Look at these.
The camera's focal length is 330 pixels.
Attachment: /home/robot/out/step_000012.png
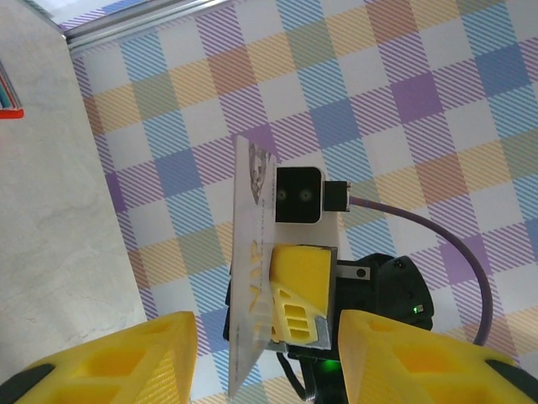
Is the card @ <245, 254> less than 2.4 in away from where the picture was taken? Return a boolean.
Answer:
false
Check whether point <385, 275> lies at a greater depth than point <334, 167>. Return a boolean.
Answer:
false
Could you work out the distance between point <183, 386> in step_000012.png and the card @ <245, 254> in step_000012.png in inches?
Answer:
1.9 in
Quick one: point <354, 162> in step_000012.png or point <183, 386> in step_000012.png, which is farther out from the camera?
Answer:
point <354, 162> in step_000012.png
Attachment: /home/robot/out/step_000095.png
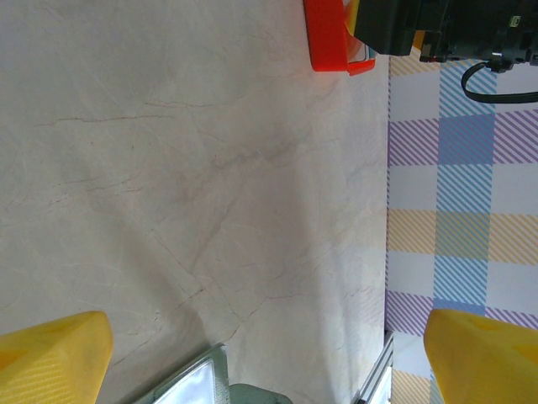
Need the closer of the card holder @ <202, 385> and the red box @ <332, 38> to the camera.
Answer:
the card holder
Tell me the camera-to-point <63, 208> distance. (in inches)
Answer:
5.6 in
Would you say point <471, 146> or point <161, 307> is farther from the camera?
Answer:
point <471, 146>
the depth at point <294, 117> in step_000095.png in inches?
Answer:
12.1 in
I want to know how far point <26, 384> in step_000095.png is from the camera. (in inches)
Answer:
2.4 in
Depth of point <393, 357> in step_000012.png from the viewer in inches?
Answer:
2.6 in
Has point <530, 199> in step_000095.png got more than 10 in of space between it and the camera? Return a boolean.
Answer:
true
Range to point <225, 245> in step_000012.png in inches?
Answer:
28.3 in
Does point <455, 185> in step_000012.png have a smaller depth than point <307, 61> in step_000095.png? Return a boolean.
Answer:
false
